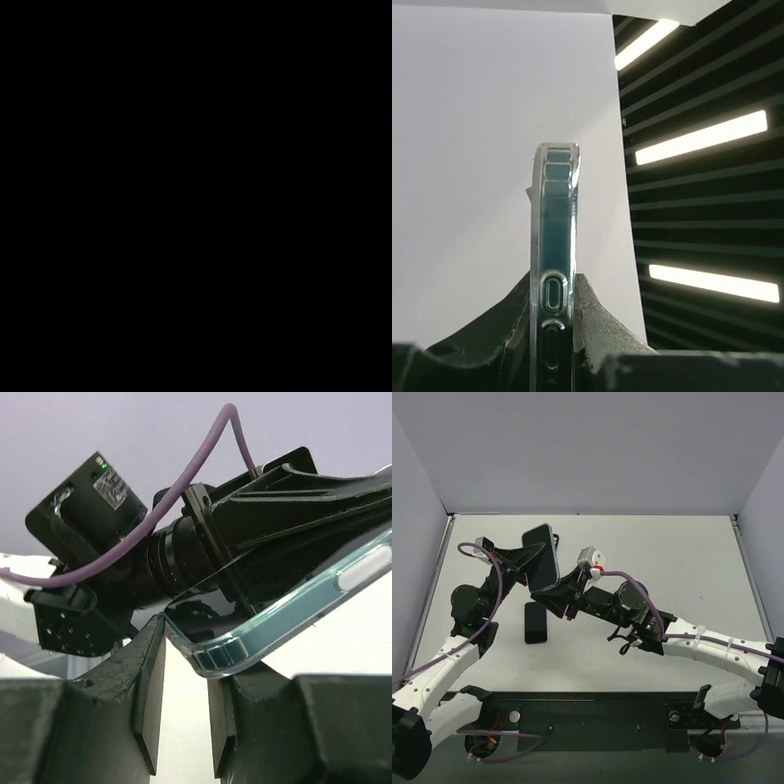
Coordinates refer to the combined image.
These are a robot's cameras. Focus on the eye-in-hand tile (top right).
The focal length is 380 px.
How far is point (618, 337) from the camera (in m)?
0.08
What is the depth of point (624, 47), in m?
2.78
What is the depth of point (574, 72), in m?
0.94
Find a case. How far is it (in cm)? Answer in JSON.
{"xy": [555, 212], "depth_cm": 9.4}
